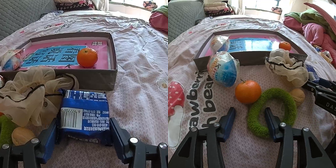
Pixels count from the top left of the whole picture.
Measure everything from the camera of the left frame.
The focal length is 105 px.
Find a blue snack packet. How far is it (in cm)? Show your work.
Location: (84, 116)
Edges: (60, 114), (109, 120)
Apparent size = √((109 - 60)² + (120 - 114)²) = 49 px
Physical size ≈ 5.1 cm
Distance from the camera = focal length · physical size / apparent size = 105 · 5.1 / 49 = 10.9 cm
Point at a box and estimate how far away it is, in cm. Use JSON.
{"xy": [109, 75], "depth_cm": 14.5}
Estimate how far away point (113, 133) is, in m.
0.092
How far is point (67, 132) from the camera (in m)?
0.095
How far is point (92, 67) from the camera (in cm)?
19.8
